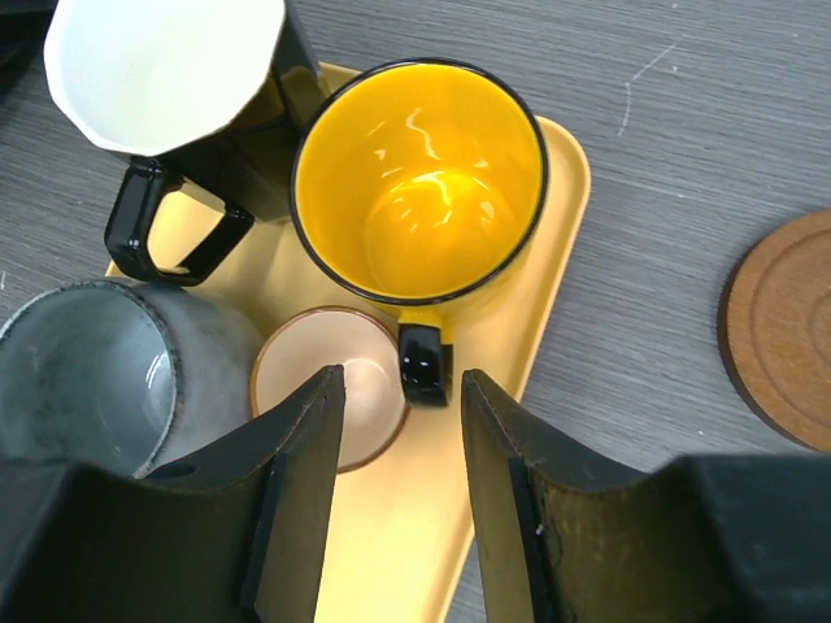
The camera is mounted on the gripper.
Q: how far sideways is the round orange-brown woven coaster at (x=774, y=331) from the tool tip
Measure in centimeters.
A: 16.1 cm right.
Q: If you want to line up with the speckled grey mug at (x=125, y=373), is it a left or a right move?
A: Left.
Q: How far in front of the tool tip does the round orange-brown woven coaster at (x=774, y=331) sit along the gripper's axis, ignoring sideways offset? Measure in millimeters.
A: 54 mm.
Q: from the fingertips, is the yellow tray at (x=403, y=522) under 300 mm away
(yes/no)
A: Yes.
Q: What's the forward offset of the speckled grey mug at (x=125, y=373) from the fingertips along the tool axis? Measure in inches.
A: 2.0 in.
